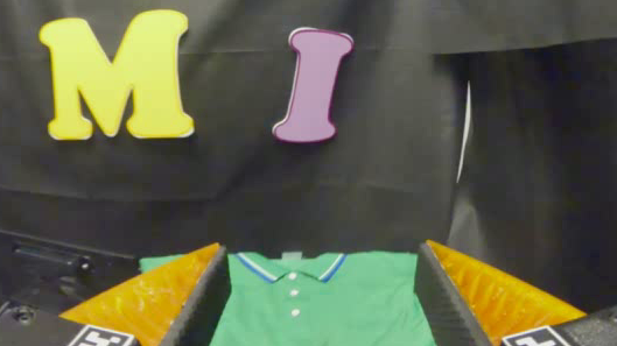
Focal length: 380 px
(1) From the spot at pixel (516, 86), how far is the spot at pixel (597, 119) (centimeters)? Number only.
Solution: 19.6
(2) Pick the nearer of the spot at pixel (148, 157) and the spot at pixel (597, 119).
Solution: spot at pixel (597, 119)
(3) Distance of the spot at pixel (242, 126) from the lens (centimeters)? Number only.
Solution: 75.8
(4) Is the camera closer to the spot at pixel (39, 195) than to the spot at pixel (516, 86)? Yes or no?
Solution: no
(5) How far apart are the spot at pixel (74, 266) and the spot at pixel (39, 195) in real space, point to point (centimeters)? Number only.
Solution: 41.2
